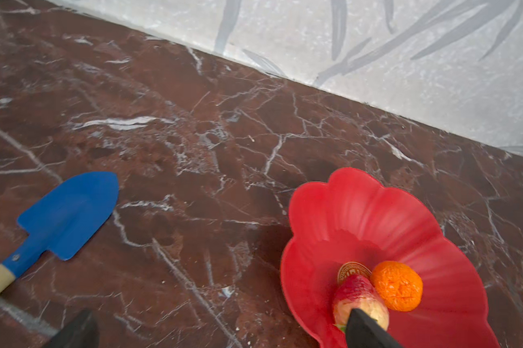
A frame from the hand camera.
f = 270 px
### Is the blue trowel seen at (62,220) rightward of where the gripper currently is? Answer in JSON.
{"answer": false}

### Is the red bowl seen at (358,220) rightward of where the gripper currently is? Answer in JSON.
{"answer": true}

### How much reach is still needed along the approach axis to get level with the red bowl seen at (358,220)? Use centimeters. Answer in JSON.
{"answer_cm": 23.0}

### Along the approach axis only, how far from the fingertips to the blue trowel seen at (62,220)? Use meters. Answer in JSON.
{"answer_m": 0.154}

